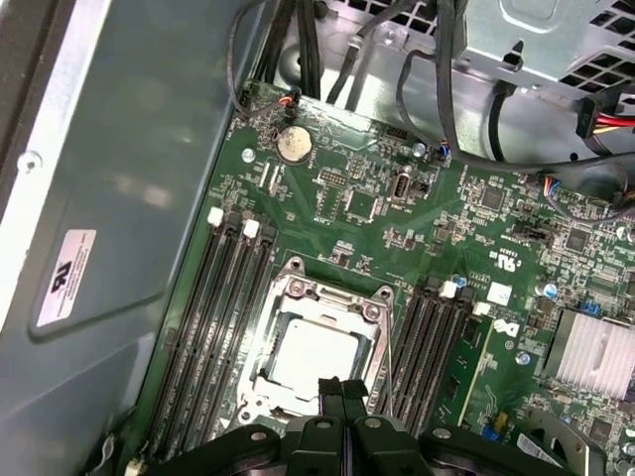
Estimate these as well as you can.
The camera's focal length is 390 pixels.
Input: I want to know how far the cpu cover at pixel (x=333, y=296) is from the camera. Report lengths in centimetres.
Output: about 22.6 centimetres
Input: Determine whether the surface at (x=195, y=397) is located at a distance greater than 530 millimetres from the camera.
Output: no
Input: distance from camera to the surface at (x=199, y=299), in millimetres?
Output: about 228 millimetres
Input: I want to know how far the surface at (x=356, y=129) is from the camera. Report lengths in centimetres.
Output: about 23.3 centimetres
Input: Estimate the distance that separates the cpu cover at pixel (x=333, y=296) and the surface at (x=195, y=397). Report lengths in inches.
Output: about 3.9 inches
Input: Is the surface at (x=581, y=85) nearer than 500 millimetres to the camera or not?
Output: yes
